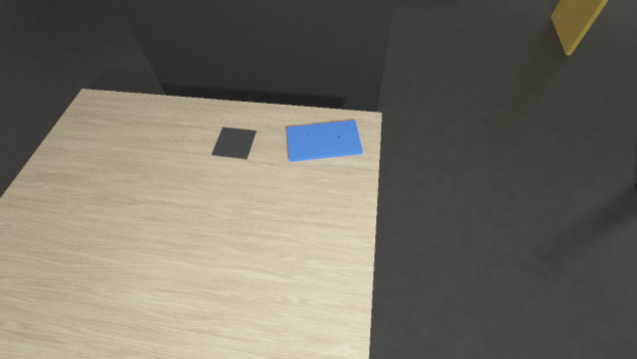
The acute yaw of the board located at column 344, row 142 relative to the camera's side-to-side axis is 6 deg.
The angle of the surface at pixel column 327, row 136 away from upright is 90 deg.
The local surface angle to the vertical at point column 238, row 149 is 90 deg.
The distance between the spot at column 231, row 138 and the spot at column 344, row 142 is 31.0 cm.
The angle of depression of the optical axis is 57 deg.
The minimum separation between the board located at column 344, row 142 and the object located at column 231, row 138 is 8.5 cm.
